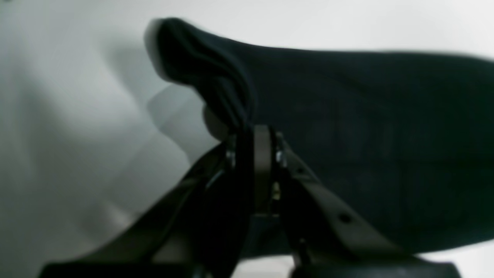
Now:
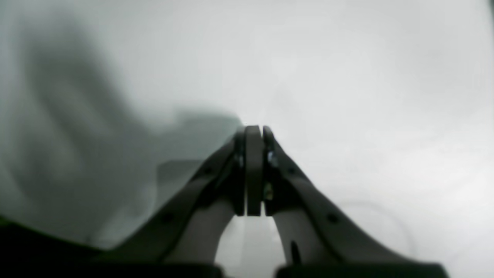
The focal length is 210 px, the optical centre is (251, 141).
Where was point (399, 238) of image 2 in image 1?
out of view
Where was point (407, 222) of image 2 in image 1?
out of view
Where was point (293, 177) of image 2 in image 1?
on the gripper
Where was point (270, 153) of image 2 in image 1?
on the gripper
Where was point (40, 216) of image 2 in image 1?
out of view
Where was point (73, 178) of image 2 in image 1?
out of view
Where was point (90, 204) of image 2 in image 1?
out of view
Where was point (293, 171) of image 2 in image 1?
on the gripper
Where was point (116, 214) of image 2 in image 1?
out of view
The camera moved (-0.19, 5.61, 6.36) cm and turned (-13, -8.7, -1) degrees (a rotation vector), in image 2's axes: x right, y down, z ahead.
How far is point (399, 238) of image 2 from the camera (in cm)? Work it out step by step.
In image 1: out of view, so can't triangulate
Estimated depth ~ 12.8 cm
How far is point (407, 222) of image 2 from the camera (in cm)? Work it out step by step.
In image 1: out of view, so can't triangulate
Estimated depth ~ 12.6 cm
